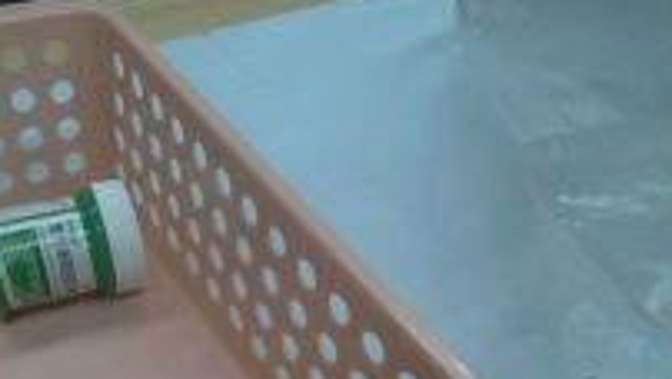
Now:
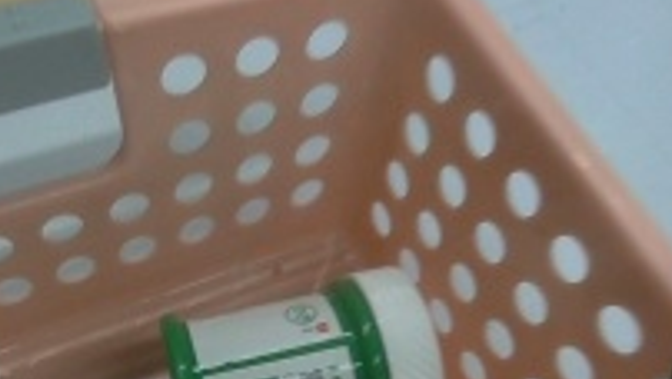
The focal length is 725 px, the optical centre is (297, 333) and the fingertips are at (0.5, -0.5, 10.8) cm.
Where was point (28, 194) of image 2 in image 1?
out of view
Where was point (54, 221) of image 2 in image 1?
out of view
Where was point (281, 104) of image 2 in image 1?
[36, 91]
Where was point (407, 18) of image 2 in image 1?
[102, 41]
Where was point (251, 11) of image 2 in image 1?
[4, 31]
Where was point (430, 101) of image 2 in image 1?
[133, 97]
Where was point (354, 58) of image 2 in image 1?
[76, 65]
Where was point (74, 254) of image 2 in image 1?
out of view
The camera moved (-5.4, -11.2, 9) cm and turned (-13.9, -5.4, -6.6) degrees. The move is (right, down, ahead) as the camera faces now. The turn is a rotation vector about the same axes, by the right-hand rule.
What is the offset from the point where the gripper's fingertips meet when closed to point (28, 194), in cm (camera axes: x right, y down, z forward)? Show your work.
Match in image 1: out of view, so can't triangulate
Estimated depth ≈ 14.5 cm
Right of the camera = (x - centre x) × depth / focal length = (28 - 297) × 14.5 / 725 = -5.4 cm
Down from the camera = (y - centre y) × depth / focal length = (194 - 333) × 14.5 / 725 = -2.8 cm
Offset = (right, down, depth) - fingertips = (-5.4, -2.8, 14.5) - (0.5, -0.5, 10.8) = (-5.9, -2.3, 3.7) cm
If I closed now, would that point be between the fingertips? no
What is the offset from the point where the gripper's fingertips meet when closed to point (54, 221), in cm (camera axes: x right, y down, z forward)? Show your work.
Match in image 1: out of view, so can't triangulate
Estimated depth ≈ 15.1 cm
Right of the camera = (x - centre x) × depth / focal length = (54 - 297) × 15.1 / 725 = -5.1 cm
Down from the camera = (y - centre y) × depth / focal length = (221 - 333) × 15.1 / 725 = -2.3 cm
Offset = (right, down, depth) - fingertips = (-5.1, -2.3, 15.1) - (0.5, -0.5, 10.8) = (-5.6, -1.8, 4.3) cm
If I closed now, would that point be between the fingertips? no
